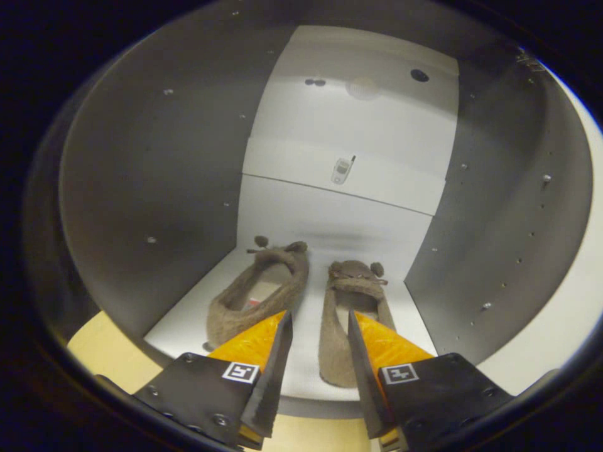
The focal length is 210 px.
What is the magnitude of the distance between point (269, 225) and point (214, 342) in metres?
0.27

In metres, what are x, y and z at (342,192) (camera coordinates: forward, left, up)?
(0.337, -0.068, 0.065)

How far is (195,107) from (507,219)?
0.36m

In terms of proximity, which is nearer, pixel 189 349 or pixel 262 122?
pixel 189 349

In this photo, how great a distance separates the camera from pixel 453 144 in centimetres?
26.3

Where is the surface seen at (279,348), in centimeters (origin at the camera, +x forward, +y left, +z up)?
(9.4, 1.5, -7.6)

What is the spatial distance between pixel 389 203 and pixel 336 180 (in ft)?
0.33

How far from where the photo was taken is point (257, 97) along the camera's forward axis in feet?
0.94

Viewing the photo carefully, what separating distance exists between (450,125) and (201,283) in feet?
1.67

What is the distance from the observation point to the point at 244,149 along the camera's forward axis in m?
0.32

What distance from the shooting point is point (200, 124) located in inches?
7.43

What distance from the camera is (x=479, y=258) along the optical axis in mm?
171

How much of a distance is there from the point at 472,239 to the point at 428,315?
0.15m

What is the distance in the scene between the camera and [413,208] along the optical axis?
0.32 m

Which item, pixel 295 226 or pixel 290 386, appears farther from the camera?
pixel 295 226

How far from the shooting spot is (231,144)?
0.28 metres

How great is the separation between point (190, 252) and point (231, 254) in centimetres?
12.3

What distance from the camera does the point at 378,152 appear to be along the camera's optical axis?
0.30 meters

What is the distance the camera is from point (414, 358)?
2.68 inches

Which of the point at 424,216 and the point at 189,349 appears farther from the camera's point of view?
the point at 424,216

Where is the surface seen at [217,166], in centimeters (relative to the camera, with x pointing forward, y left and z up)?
(26.3, 12.1, 9.5)
